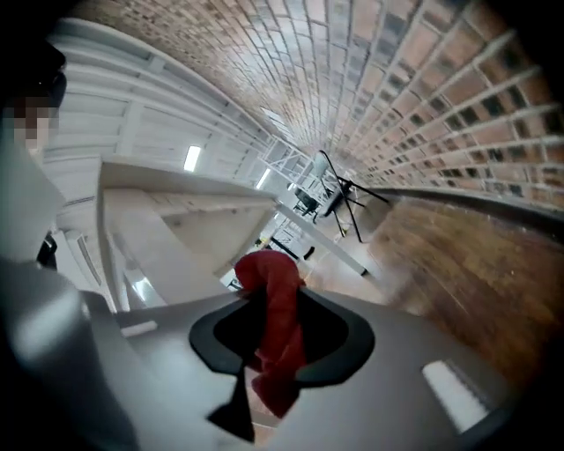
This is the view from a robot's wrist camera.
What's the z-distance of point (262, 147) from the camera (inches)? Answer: The distance between the lens and point (262, 147) is 144.9 in.
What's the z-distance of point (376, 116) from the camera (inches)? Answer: The distance between the lens and point (376, 116) is 15.6 in.
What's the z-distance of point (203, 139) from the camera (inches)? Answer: The distance between the lens and point (203, 139) is 90.1 in.
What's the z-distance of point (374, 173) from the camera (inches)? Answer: The distance between the lens and point (374, 173) is 37.7 in.
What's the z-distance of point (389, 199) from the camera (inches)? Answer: The distance between the lens and point (389, 199) is 40.6 in.
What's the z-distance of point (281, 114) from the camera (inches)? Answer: The distance between the lens and point (281, 114) is 44.8 in.
